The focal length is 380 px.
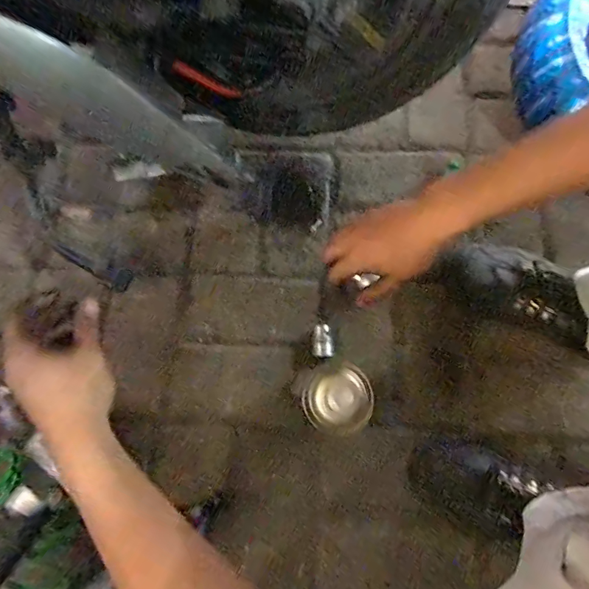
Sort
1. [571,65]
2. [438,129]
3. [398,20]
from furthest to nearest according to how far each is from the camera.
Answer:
[438,129]
[571,65]
[398,20]

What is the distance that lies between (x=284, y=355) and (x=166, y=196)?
308 millimetres

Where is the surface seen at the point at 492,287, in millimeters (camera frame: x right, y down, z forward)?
(263, -9, 505)

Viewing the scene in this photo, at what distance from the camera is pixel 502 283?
1.630 feet

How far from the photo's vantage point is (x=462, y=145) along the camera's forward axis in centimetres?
62.9

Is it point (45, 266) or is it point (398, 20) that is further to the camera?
point (45, 266)

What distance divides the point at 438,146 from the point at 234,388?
0.506m

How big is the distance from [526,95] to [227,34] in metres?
0.460

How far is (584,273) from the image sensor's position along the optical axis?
397 millimetres

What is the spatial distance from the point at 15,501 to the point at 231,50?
55.6cm

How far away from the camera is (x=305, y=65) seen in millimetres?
426

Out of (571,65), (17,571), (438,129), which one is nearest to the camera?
(17,571)

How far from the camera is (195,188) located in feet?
1.955

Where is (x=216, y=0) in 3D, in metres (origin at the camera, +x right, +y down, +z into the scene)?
(-0.073, -0.278, 0.360)

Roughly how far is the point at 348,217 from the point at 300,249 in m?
0.092

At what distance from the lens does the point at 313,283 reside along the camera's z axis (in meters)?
0.572

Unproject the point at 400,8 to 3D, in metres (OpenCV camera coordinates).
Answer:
(0.105, -0.281, 0.374)

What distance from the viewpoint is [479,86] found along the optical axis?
0.639 m

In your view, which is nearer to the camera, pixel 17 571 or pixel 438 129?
pixel 17 571

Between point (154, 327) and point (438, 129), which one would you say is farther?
point (438, 129)

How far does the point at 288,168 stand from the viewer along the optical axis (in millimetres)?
607

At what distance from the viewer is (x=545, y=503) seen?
0.381m

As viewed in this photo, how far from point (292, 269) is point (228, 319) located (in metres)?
0.121
